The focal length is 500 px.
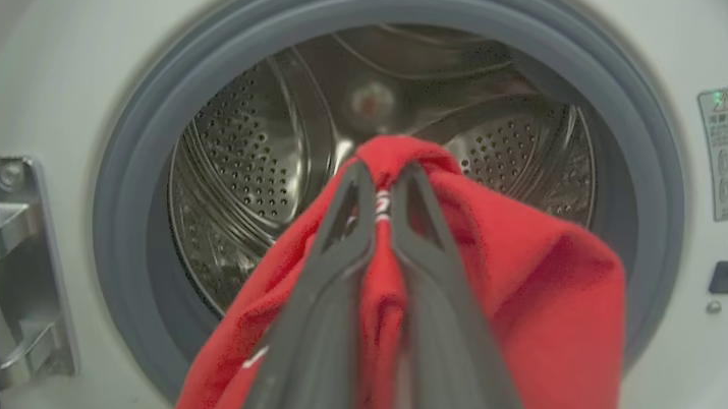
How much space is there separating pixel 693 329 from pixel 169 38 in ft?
1.15

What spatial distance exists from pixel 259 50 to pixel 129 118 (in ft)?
0.24

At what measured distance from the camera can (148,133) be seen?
25.6cm

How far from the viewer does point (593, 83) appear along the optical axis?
24.3 centimetres

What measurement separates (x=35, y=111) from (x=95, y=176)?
43mm

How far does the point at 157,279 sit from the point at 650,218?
0.950ft

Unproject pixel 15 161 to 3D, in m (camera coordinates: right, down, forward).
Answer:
(-0.178, -0.022, 0.263)

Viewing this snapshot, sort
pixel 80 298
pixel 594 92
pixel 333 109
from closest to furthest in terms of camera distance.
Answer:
pixel 594 92 → pixel 80 298 → pixel 333 109

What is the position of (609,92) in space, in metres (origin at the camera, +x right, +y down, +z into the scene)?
(0.124, -0.057, 0.243)

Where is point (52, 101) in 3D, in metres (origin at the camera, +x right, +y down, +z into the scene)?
(-0.155, -0.051, 0.252)

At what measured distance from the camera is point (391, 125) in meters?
0.64

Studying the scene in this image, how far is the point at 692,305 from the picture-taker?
30.8 centimetres

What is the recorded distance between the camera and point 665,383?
335 mm

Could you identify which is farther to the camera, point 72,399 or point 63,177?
point 72,399

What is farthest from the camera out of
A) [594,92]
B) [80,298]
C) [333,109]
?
[333,109]

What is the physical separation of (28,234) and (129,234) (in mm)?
50

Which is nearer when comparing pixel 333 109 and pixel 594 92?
pixel 594 92

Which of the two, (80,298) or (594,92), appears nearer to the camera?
(594,92)

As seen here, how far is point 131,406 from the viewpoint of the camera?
1.114ft

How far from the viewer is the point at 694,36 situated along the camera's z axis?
232mm

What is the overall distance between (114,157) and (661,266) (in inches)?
12.19

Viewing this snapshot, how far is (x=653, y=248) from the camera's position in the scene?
28.6cm

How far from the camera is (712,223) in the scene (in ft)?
0.92
